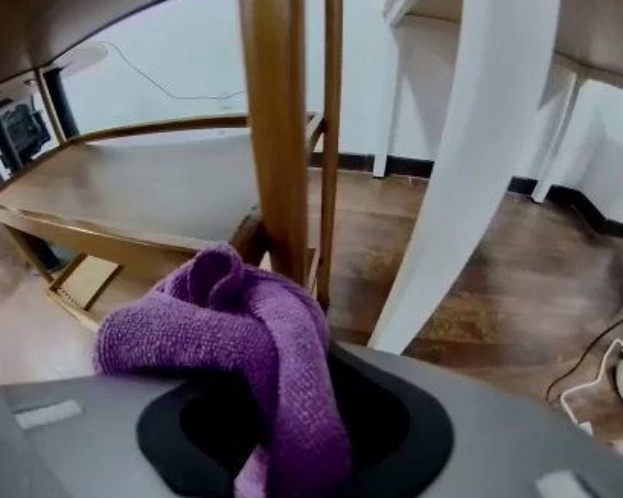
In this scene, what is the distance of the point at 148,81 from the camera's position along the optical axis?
35.91 inches

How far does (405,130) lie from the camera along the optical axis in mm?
851

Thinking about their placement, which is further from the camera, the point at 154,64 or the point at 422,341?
the point at 154,64

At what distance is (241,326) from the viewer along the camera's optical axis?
0.258 feet

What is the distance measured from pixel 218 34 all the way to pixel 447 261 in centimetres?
119.6

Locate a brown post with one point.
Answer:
[273, 44]

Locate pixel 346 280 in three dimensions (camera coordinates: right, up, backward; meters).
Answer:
(0.091, -0.084, -0.592)

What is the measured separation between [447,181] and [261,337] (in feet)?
0.528

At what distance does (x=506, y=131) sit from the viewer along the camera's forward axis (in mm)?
100

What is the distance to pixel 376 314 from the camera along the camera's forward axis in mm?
521

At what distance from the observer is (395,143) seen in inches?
35.55

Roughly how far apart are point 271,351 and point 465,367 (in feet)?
1.748

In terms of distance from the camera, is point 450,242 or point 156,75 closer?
point 450,242

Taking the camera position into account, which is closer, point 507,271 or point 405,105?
point 507,271

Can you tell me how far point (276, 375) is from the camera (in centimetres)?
7.7

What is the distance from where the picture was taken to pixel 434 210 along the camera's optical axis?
0.173m

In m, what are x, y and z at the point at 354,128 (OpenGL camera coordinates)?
(0.188, 0.521, -0.912)

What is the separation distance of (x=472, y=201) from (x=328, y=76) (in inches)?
7.77
